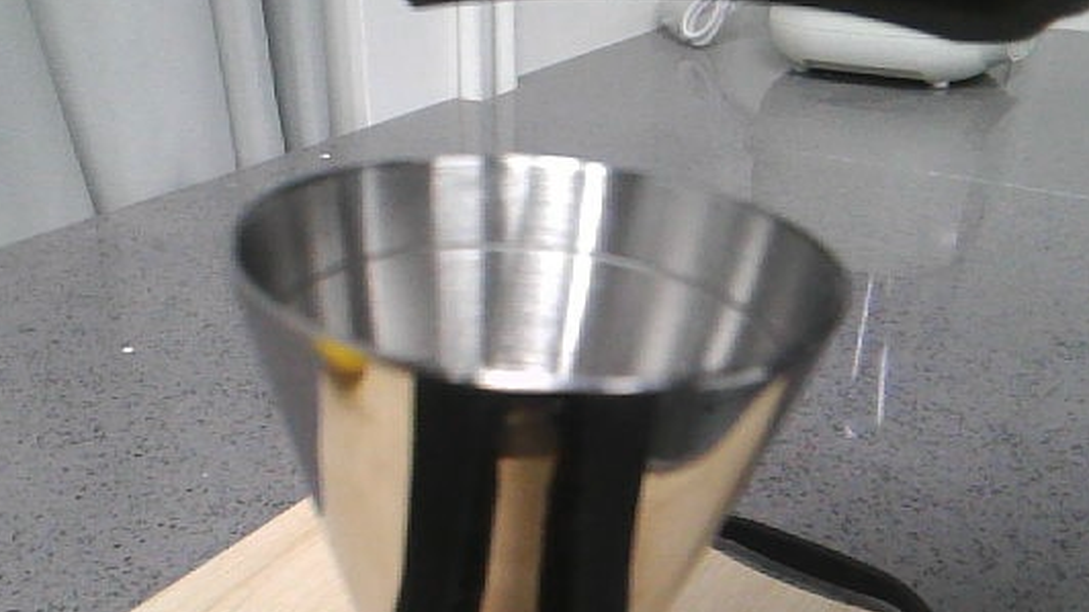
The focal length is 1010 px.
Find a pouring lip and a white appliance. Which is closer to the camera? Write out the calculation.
Pouring lip: pixel (512, 377), depth ≈ 5.9 cm
White appliance: pixel (821, 39), depth ≈ 86.8 cm
Depths: 5.9 < 86.8
Answer: pouring lip
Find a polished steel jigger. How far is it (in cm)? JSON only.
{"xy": [498, 436], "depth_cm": 6.1}
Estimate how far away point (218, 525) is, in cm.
34.5
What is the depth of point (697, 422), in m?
0.063
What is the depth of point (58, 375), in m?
0.438
